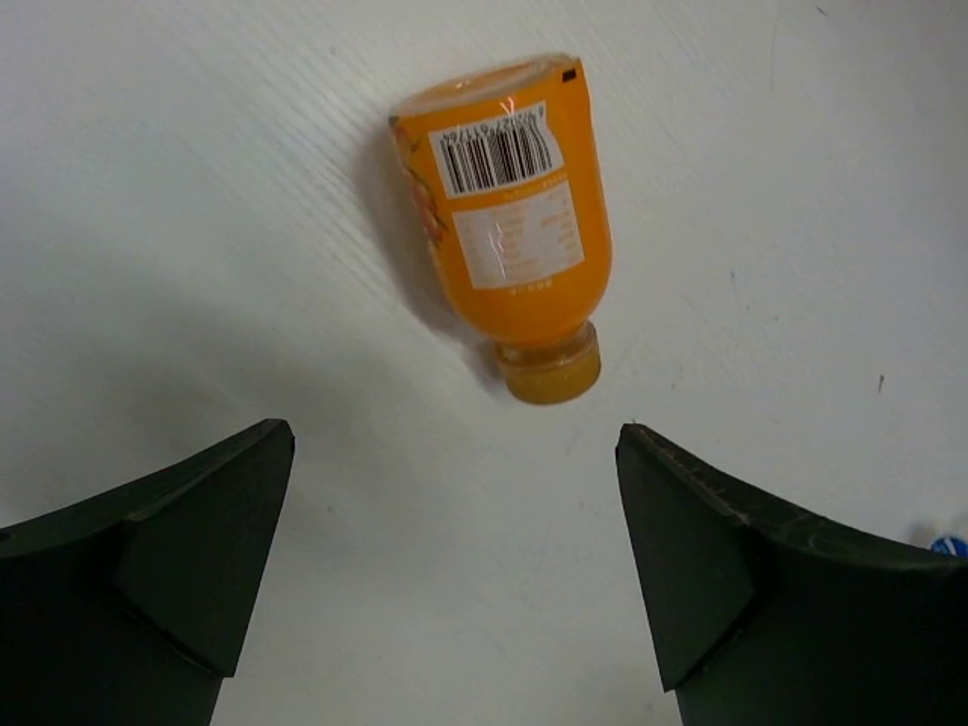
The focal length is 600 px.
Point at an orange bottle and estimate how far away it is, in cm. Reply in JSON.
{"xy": [495, 144], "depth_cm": 16.7}
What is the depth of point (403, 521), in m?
0.253
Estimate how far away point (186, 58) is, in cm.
19.9
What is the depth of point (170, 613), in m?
0.094
